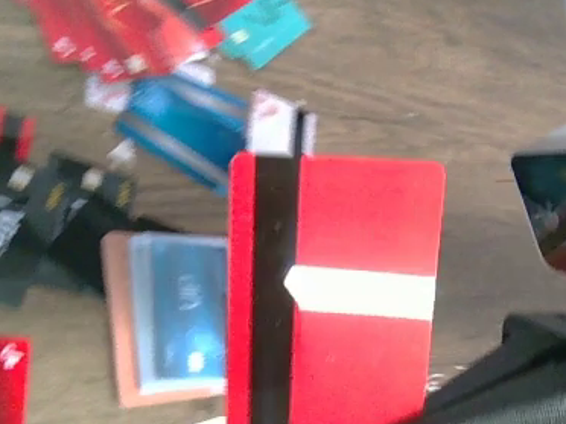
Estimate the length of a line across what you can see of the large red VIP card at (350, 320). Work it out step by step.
Real size ≈ 5.1 cm
Opposite edges: (229, 317), (431, 323)
Size in pixels = √((431 - 229)² + (323 - 317)²) = 202 px
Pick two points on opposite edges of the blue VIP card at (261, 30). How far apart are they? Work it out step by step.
Real size ≈ 4.3 cm
Opposite edges: (243, 7), (279, 52)
Size in pixels = √((279 - 243)² + (52 - 7)²) = 58 px
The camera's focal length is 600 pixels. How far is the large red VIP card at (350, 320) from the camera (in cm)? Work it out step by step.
Depth = focal length · real size / size in pixels = 600 · 5.1 / 202 = 15.1 cm
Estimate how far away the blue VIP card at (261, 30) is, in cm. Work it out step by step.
Depth = focal length · real size / size in pixels = 600 · 4.3 / 58 = 44.5 cm
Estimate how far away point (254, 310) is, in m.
0.144
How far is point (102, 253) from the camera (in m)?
0.359
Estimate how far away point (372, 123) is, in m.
0.513
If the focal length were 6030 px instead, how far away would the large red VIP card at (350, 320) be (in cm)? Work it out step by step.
Depth = focal length · real size / size in pixels = 6030 · 5.1 / 202 = 152.2 cm
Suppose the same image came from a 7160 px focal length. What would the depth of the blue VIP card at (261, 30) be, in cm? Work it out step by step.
Depth = focal length · real size / size in pixels = 7160 · 4.3 / 58 = 530.8 cm
